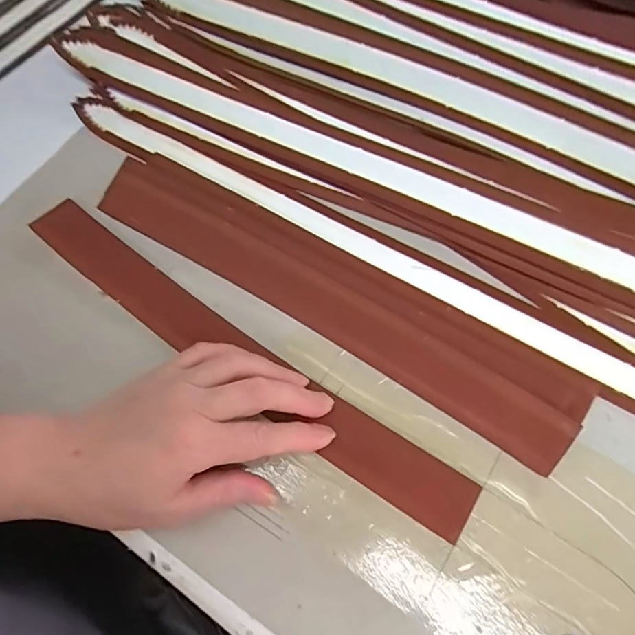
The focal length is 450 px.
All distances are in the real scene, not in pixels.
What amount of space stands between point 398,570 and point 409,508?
0.033 metres

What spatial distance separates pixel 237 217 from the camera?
0.325 meters

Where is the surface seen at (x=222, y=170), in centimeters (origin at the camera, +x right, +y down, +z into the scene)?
(-7.7, -11.9, 36.1)

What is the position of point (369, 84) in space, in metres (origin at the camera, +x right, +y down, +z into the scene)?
(0.042, -0.190, 0.367)

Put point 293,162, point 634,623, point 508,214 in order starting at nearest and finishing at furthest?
point 634,623, point 508,214, point 293,162

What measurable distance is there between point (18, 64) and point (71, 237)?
0.714ft

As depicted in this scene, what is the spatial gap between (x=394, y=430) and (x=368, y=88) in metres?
0.271

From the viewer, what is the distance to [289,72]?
377 mm

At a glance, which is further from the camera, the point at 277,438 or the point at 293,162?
the point at 293,162

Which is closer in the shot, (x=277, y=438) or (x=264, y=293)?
(x=277, y=438)

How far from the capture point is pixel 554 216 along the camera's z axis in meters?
0.290

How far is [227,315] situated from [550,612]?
25.4 cm

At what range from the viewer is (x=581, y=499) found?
254 millimetres

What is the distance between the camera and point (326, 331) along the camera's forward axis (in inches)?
11.90

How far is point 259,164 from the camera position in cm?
35.6

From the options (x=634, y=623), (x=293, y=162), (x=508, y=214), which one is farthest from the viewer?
(x=293, y=162)

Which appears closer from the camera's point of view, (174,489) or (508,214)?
(174,489)

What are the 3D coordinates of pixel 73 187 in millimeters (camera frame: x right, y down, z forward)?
(-195, -103, 358)

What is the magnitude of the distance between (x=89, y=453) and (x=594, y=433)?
0.284 meters

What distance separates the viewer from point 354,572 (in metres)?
0.248

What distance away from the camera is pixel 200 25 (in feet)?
1.303

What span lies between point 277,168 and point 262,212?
4.5 centimetres

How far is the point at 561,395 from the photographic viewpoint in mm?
260
